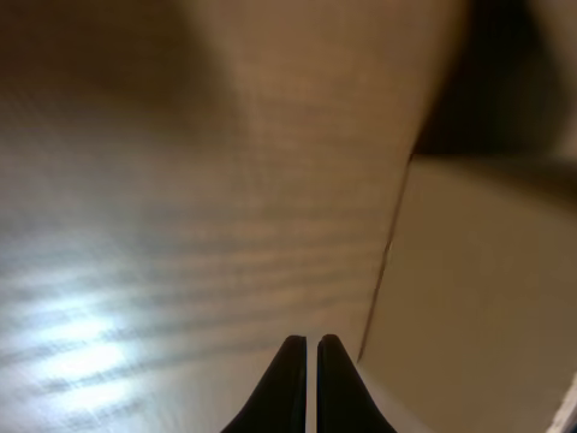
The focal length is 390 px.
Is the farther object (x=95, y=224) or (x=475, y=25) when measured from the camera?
(x=475, y=25)

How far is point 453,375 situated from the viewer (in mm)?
180

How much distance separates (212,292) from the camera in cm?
15.4

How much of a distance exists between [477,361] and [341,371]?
0.417ft

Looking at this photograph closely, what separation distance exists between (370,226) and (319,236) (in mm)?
35

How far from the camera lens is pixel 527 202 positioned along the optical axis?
0.480ft

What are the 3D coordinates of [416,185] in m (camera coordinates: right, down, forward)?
(0.065, -0.015, 0.194)

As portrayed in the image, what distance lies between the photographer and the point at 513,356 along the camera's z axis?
0.509 feet

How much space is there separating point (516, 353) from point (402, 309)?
0.06 metres

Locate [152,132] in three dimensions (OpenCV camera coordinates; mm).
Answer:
(-40, -25, 117)

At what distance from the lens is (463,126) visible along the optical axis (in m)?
0.22

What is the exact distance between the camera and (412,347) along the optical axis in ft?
0.66

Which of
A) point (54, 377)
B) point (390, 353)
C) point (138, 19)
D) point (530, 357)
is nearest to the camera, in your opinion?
point (138, 19)

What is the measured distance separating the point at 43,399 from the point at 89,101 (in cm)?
9.6

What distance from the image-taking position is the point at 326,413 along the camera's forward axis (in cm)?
6.0

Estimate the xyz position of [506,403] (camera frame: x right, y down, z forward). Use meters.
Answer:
(0.093, 0.079, 0.159)

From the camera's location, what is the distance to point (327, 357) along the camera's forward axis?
79 mm

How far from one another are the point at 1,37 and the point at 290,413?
100 mm

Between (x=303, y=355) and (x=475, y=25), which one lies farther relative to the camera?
(x=475, y=25)

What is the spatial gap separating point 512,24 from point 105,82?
0.703 ft

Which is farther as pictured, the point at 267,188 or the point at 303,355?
the point at 267,188

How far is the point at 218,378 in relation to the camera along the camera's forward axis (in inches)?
6.83

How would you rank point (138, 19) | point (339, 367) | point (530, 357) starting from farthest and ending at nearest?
1. point (530, 357)
2. point (138, 19)
3. point (339, 367)
